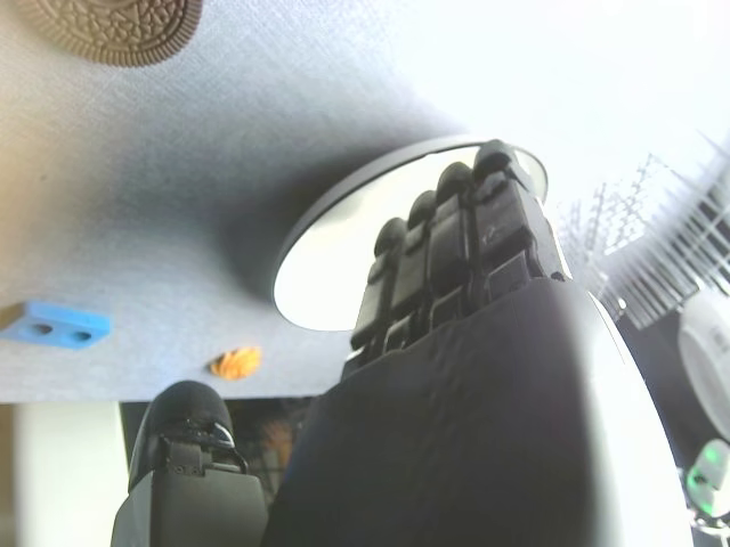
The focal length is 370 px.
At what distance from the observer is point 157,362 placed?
0.927 feet

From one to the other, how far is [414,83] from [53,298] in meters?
0.201

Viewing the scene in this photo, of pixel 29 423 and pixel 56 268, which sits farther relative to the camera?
pixel 29 423

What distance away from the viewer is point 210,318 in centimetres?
26.3

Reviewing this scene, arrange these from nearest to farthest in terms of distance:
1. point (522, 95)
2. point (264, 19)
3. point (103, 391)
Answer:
point (264, 19)
point (522, 95)
point (103, 391)

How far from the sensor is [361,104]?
16.7cm

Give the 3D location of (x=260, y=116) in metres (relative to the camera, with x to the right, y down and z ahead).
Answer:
(-0.052, -0.070, 0.151)

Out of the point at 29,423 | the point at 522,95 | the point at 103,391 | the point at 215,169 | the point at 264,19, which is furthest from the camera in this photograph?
the point at 29,423

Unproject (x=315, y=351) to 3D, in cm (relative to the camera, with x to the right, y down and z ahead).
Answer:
(-8.2, 6.7, 41.1)

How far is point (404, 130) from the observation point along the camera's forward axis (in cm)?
19.1

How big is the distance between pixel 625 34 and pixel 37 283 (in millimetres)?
328

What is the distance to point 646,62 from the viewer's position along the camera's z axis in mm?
234

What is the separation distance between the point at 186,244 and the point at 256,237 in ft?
0.115

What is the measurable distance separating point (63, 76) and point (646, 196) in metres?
0.515

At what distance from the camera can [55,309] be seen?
183 mm

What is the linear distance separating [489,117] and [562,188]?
15.1cm

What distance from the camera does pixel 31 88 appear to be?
106 mm

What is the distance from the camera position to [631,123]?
0.947 feet

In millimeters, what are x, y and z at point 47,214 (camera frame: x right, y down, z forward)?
(-133, -30, 143)

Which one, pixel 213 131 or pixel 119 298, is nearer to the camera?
pixel 213 131

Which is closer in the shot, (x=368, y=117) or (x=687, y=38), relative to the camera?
(x=368, y=117)

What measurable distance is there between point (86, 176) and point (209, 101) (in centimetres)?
5.4

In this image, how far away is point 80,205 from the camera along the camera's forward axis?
14.6cm
